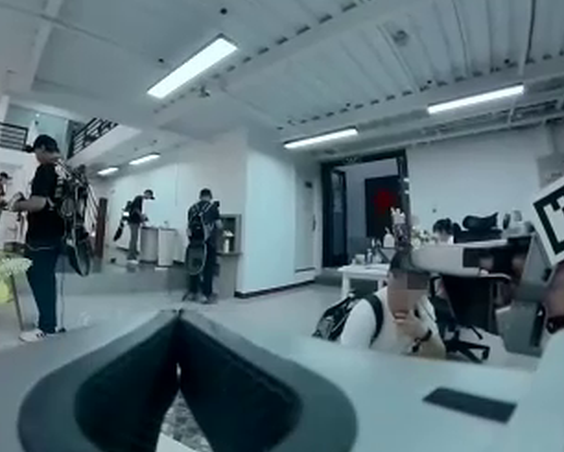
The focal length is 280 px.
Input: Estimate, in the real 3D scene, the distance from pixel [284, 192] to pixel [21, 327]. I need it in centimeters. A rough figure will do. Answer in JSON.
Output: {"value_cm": 442}
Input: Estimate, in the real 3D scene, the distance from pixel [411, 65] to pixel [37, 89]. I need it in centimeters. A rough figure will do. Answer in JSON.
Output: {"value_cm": 470}
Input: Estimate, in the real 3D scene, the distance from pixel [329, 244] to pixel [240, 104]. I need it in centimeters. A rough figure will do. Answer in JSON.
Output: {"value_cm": 318}
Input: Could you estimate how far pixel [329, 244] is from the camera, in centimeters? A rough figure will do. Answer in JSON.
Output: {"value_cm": 568}
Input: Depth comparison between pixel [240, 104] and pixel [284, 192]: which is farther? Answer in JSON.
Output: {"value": "pixel [284, 192]"}
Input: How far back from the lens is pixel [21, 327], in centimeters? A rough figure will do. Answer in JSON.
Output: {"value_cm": 170}
